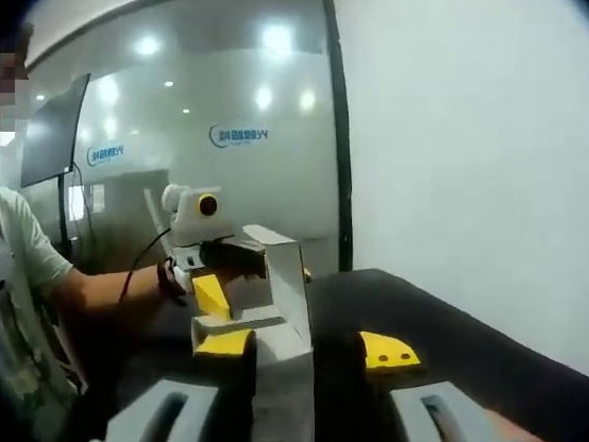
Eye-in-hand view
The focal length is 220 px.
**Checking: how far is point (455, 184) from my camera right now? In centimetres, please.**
41.1 centimetres

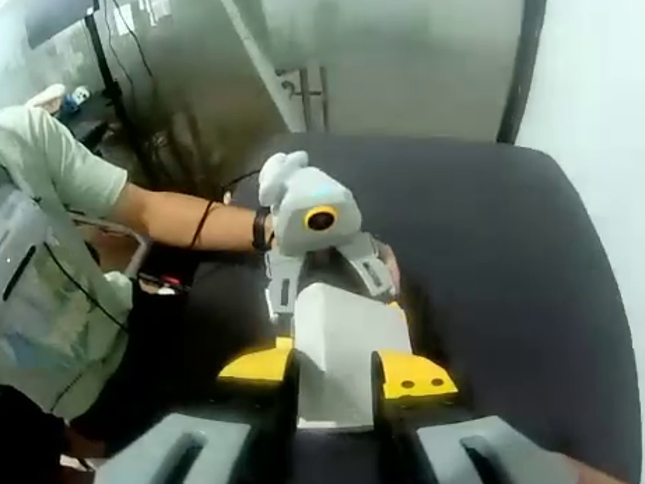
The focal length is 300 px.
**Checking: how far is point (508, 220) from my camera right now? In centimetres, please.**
42.4 centimetres

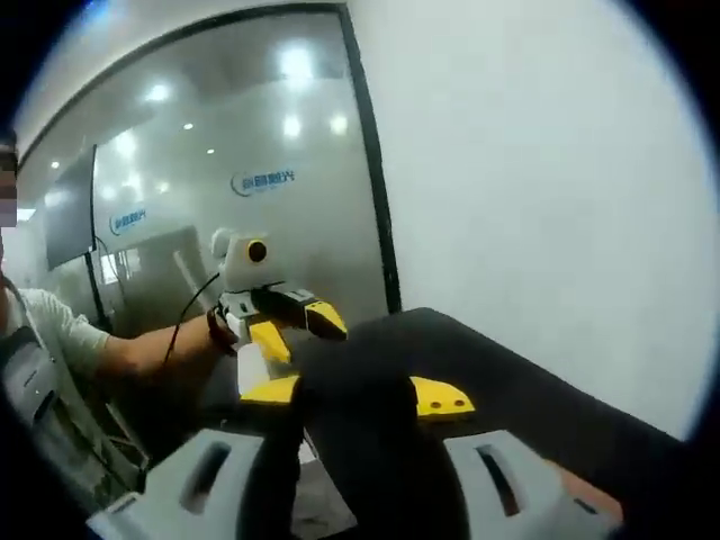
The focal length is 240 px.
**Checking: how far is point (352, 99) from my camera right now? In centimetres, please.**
83.6 centimetres

